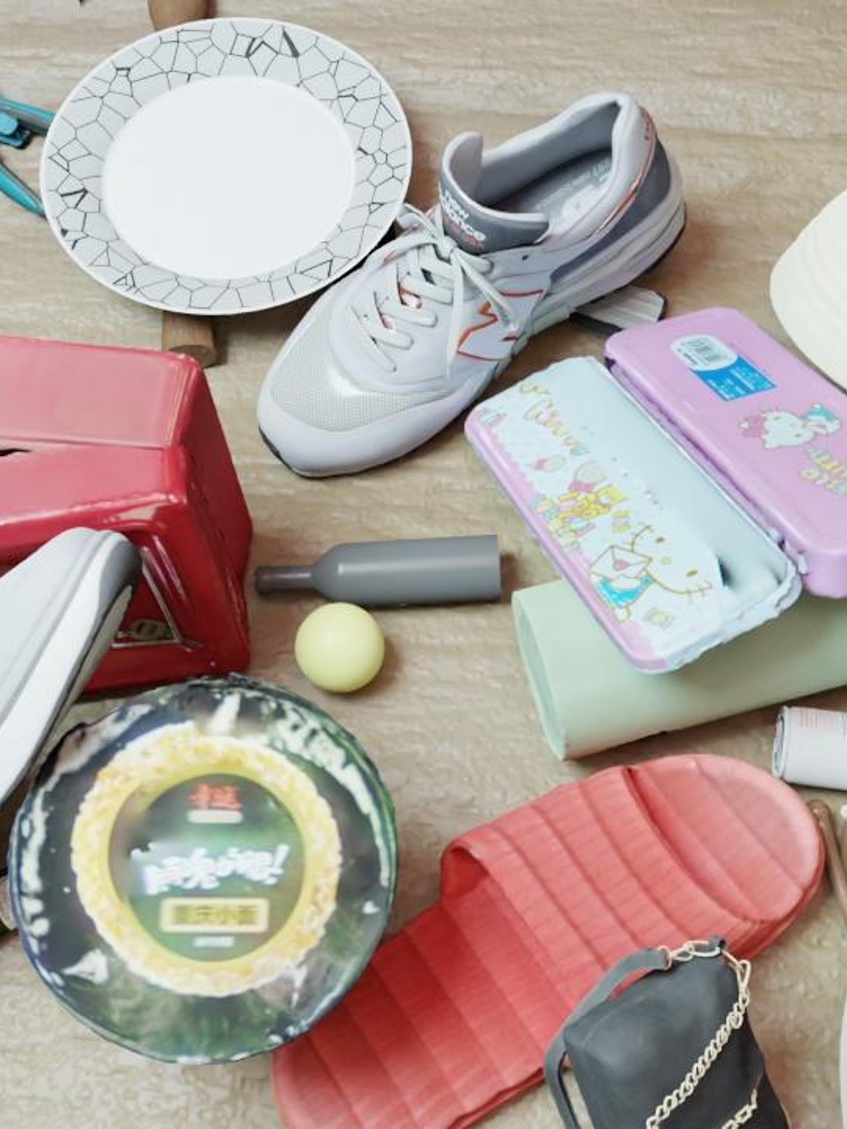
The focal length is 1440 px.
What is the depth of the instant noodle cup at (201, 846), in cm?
56.3
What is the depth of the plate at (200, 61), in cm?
74.0
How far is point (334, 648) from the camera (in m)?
0.624
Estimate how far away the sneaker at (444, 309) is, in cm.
65.9
